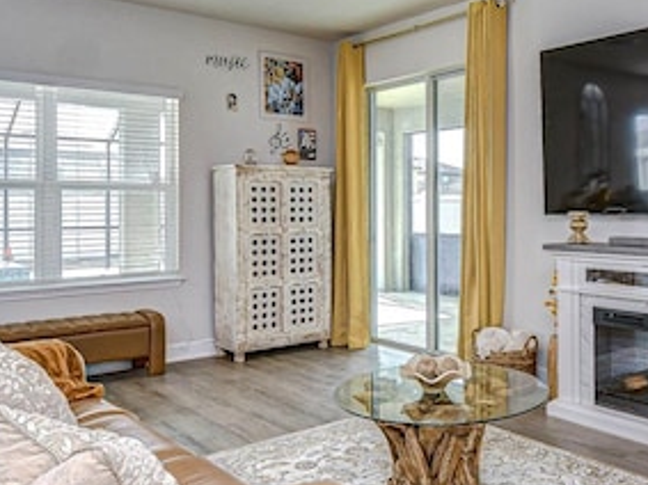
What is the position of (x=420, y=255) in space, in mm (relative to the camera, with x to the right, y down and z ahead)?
(814, 98, 5873)

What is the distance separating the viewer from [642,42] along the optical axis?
11.9ft

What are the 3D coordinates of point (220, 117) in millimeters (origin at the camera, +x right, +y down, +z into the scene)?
(-813, -1042, 6031)

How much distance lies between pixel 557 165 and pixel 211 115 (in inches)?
117

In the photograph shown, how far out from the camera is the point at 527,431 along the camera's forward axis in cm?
373

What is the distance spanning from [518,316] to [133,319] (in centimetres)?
272

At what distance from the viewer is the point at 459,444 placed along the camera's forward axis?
2.82m

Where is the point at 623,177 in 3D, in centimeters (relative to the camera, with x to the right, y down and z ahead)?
(171, -37, 382)

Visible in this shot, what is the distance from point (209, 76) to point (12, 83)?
1.39 metres

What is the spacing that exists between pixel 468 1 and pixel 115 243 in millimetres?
3213

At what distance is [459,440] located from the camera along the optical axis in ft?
9.23

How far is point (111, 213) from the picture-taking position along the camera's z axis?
5718 mm

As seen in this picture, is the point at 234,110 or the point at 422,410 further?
the point at 234,110

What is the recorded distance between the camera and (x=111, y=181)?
5.69 m

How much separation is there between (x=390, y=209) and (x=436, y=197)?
606 millimetres

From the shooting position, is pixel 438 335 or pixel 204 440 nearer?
pixel 204 440

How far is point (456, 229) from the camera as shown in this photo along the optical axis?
5.48 metres

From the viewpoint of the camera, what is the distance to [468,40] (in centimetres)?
487

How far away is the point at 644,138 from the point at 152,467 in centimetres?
315

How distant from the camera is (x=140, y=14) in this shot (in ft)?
18.5

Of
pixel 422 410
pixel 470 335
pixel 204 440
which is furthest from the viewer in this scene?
pixel 470 335

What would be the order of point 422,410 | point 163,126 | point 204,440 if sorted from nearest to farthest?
point 422,410, point 204,440, point 163,126

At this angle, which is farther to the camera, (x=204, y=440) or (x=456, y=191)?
(x=456, y=191)
